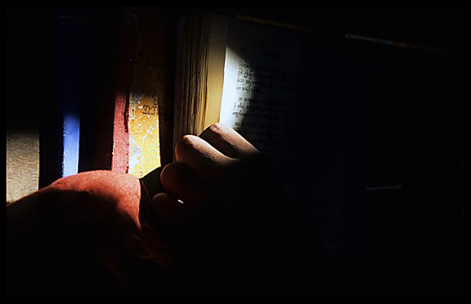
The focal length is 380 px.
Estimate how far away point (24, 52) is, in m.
0.253
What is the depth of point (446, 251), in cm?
40.2
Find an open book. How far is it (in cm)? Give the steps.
Pixel: (283, 112)
Edges: (193, 17), (361, 245)
Size in pixels = √((361 − 193)² + (245 − 17)²) = 283 px
Real size ≈ 22.0 cm
Depth = focal length × real size ÷ size in pixels = 380 × 22.0 ÷ 283 = 29.5 cm
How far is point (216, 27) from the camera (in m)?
0.252
